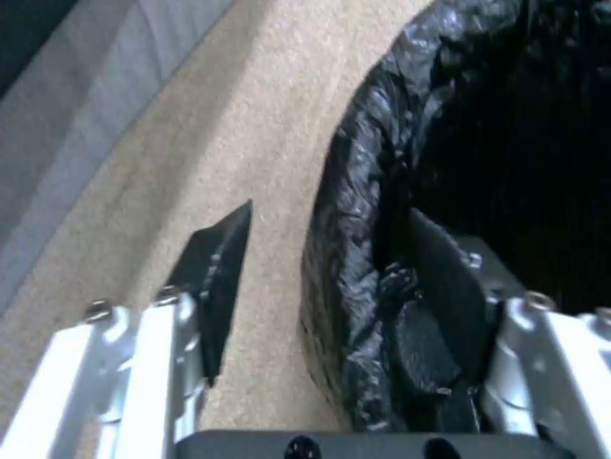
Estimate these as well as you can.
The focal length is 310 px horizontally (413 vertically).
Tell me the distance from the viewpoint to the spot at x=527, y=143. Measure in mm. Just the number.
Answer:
205
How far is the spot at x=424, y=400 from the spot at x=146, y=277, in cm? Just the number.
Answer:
34.8
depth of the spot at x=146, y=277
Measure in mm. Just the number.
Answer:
389
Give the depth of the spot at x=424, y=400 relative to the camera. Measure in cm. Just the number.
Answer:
34.3
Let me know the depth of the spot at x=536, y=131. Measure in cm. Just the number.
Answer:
19.9
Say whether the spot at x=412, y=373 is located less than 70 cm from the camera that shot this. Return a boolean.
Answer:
True
